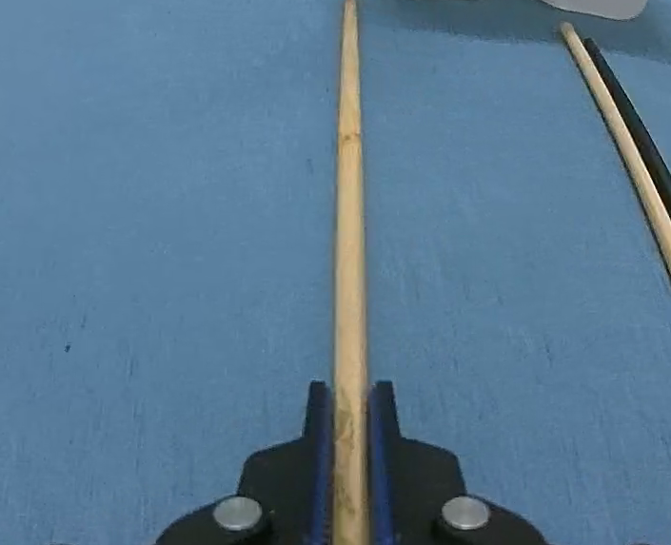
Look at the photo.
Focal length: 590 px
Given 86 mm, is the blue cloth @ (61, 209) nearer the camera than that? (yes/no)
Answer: no
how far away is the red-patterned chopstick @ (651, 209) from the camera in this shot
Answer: about 160 mm
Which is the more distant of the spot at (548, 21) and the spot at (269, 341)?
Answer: the spot at (548, 21)
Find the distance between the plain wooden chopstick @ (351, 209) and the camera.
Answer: about 157 mm
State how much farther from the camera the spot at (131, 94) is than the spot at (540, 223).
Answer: about 33 mm
